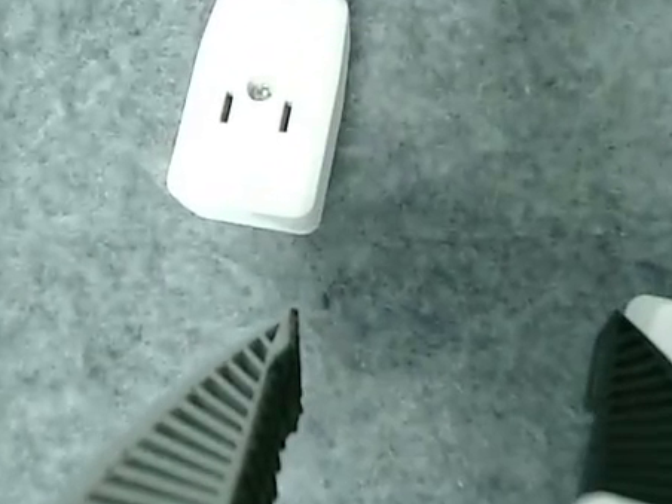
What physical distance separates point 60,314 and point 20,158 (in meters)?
0.04

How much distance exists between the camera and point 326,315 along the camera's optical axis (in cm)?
15.3

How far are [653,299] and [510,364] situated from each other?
0.109 ft

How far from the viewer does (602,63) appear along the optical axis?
0.15 metres

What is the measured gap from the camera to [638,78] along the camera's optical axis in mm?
147

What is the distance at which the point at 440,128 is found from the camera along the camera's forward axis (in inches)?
5.95

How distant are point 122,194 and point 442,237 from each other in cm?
7.4

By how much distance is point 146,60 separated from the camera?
0.16 metres

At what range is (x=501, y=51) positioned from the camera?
15.0 centimetres

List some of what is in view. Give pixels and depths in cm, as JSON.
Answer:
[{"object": "white socket", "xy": [260, 107], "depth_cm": 13.3}, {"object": "grey carpet", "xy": [76, 249], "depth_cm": 15.8}]

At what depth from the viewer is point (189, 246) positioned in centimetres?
15.6

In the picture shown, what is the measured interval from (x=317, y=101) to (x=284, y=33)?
1.6cm

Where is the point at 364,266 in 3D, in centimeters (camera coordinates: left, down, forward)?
(-0.7, 0.3, 15.2)

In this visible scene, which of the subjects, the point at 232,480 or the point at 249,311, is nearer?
the point at 232,480

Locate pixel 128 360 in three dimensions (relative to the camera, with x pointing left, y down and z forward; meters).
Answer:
(0.047, 0.025, 0.157)

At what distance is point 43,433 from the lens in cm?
15.9

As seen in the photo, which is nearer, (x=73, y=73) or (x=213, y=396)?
(x=213, y=396)

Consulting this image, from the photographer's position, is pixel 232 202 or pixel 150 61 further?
pixel 150 61
